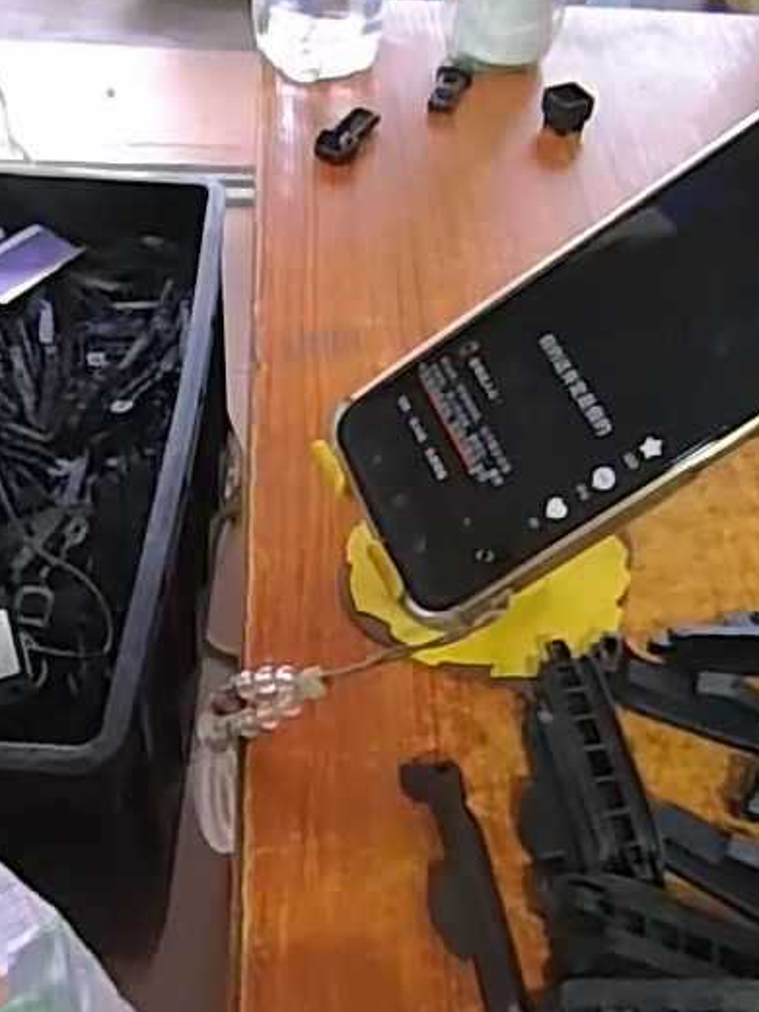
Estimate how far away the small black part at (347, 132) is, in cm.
52.8
